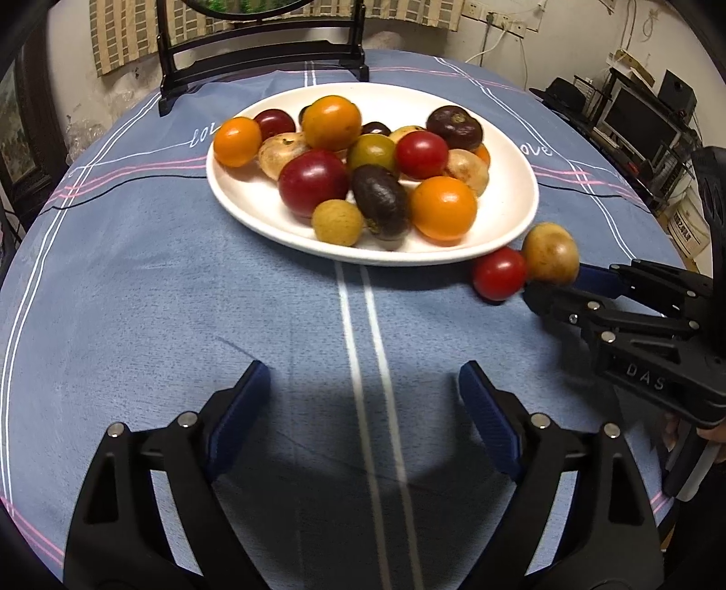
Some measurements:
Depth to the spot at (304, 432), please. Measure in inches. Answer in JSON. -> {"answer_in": 4.2}
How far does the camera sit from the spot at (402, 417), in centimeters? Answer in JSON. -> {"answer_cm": 11.4}
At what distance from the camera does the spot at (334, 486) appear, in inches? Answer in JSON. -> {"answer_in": 3.7}
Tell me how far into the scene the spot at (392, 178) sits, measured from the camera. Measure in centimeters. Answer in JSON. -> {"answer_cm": 13.4}
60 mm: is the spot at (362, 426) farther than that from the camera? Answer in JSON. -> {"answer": true}
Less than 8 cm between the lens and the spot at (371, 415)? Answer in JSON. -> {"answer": false}
